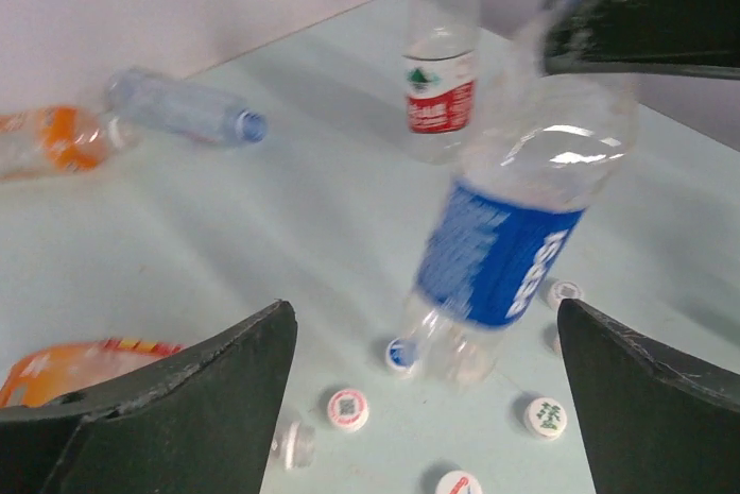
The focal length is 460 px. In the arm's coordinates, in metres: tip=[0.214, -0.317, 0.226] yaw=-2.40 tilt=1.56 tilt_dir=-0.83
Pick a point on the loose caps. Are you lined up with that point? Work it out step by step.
Loose caps: at (346, 407)
Going straight down, the gripper lands at: (412, 475)
Offset right in the image ≈ -0.049 m
Offset up in the image ≈ 0.042 m
Image right, in the arm's axes = (cos(yaw), sin(yaw)) = (cos(-2.40), sin(-2.40)) = (-0.737, -0.675)
Image up, in the arm's axes = (-sin(yaw), cos(yaw)) = (0.675, -0.737)
Move = offset right · image right + offset up · image up = -0.049 · (-0.737, -0.675) + 0.042 · (0.675, -0.737) = (0.064, 0.002) m
Goal = tip + move = (0.214, -0.317) + (0.064, 0.002) = (0.278, -0.315) m
Length of the move = √(0.064² + 0.002²) = 0.064 m
Lined up (within 0.02 m)? 0.064 ≥ 0.02, so no
